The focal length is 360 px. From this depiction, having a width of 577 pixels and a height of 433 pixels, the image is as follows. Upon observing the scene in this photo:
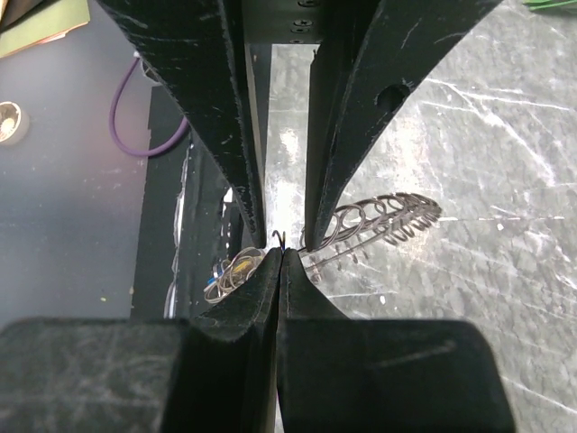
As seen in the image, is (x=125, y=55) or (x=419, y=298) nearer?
(x=419, y=298)

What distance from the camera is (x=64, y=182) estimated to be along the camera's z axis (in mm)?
477

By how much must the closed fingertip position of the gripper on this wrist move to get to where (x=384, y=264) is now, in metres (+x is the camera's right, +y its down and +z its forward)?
(0.100, 0.035, 0.227)

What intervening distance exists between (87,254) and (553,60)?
0.597 metres

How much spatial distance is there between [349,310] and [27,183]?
46.8 centimetres

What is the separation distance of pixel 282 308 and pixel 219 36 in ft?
0.201

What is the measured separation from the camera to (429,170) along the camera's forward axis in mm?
392

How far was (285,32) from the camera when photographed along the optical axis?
0.118 m

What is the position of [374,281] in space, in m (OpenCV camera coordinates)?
(0.084, 0.071, 0.374)

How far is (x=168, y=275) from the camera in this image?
414 mm

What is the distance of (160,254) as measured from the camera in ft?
1.385

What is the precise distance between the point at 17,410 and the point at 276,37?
0.124m

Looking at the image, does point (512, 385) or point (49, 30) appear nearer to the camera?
point (512, 385)

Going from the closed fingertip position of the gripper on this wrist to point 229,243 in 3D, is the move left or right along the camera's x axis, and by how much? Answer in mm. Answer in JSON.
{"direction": "left", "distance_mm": 71}

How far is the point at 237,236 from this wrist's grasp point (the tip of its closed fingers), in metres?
0.272

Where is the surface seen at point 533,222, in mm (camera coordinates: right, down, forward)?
(243, 8, 359)

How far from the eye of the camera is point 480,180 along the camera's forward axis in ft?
1.242

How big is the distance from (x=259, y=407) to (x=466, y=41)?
1.572ft

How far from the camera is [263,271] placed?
0.386 ft

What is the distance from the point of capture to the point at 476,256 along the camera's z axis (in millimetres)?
361

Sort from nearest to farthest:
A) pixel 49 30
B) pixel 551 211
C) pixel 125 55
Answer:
1. pixel 551 211
2. pixel 125 55
3. pixel 49 30

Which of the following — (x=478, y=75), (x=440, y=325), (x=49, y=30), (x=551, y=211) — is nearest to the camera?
(x=440, y=325)

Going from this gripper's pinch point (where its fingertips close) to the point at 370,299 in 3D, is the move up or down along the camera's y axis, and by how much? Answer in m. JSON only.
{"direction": "down", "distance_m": 0.070}

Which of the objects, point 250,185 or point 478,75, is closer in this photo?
point 250,185

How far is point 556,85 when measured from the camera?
0.389 m

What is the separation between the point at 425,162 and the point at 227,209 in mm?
234

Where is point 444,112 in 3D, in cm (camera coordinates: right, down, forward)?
(17.1, -11.8, 40.5)
